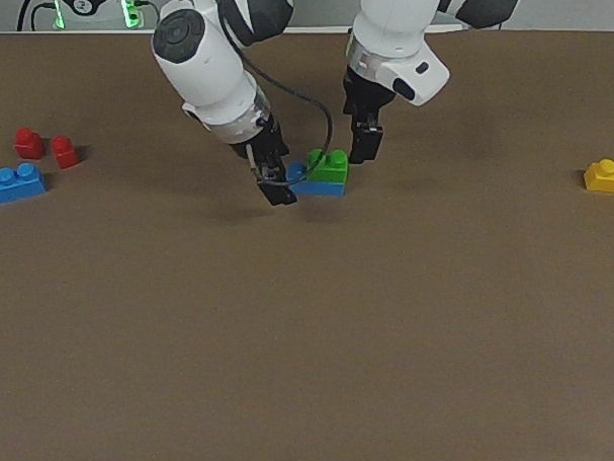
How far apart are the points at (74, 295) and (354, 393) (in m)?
0.43
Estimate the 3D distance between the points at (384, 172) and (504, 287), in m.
0.26
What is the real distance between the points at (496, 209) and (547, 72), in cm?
33.8
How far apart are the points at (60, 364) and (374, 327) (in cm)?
44.5
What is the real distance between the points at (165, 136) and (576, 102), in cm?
75.2
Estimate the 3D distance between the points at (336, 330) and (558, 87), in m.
0.64
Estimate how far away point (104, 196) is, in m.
1.02
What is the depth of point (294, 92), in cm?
115.0
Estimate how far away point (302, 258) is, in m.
0.96
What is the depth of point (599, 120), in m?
1.13
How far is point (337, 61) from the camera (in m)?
1.21
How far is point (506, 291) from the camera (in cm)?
93.4
